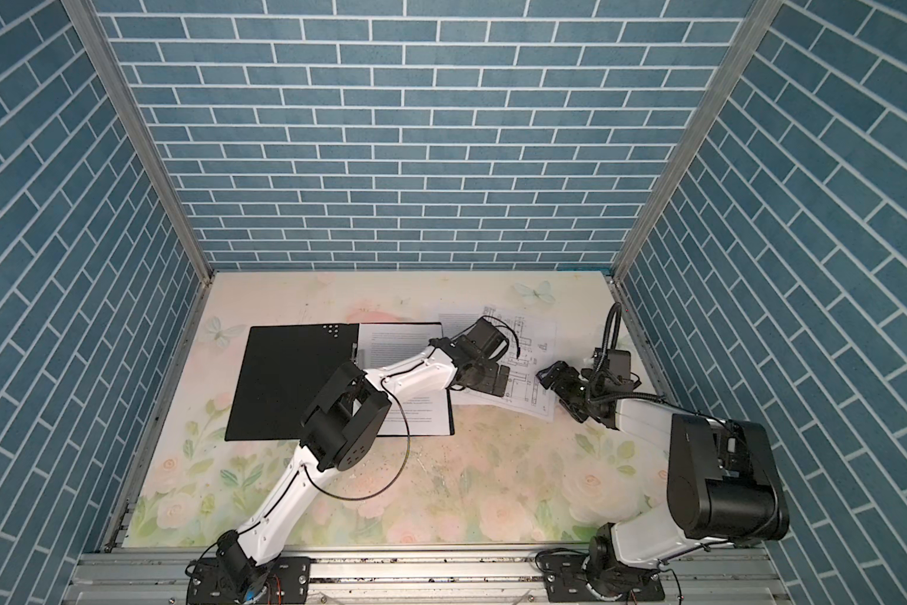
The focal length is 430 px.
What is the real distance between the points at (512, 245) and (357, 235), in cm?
43.3
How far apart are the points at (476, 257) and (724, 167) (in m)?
0.59
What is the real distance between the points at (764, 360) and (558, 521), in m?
0.47
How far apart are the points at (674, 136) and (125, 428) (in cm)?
135.2
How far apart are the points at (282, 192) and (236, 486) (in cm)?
67.9
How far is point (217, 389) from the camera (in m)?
1.00
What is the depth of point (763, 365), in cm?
78.6
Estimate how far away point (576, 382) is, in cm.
86.9
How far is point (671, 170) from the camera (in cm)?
101.1
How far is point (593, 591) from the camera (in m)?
0.73
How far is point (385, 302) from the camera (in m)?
1.18
